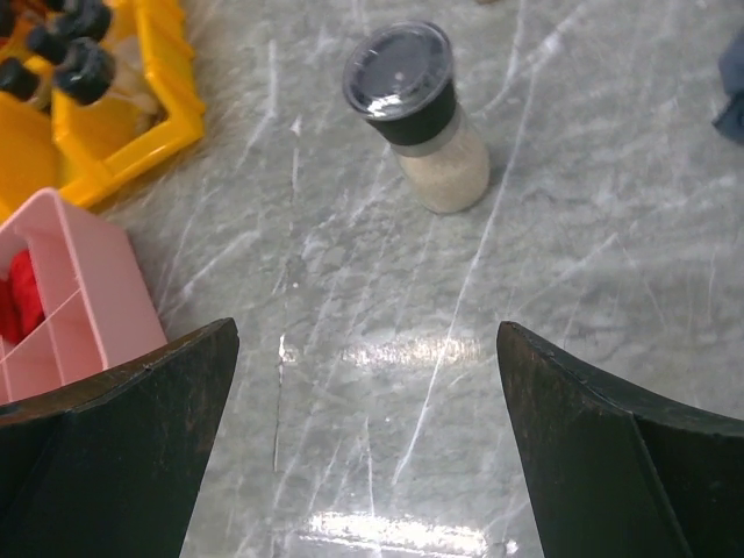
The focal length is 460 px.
the small spice jar at (399,74) observed depth = 0.241 meters
lateral correction for the small spice jar at (399,74) = right: 0.014 meters
